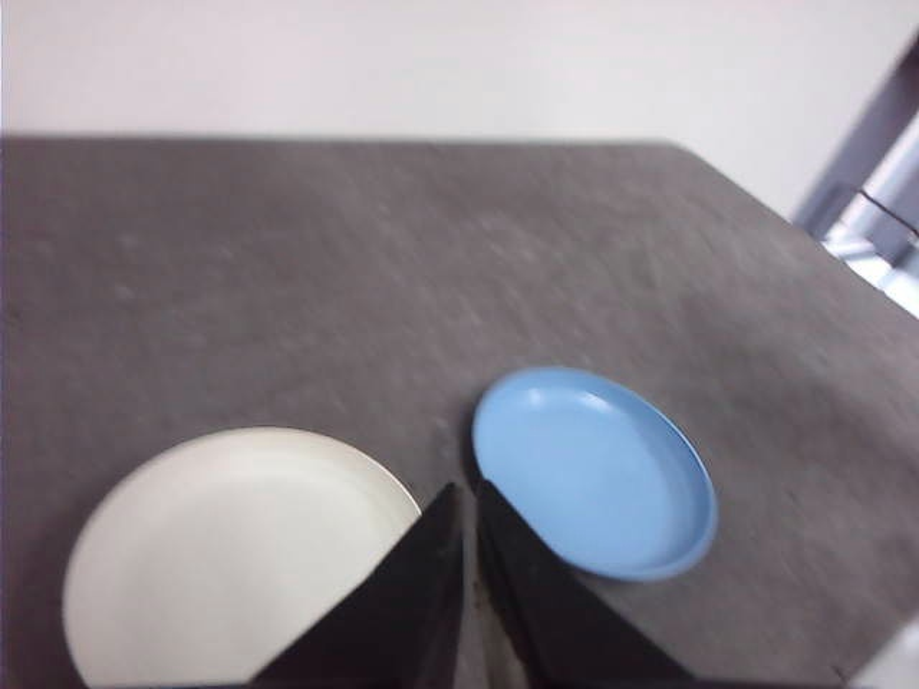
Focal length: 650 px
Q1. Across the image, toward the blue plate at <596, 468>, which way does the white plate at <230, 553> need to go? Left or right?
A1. Right.

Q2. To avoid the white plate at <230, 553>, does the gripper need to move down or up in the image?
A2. Up.

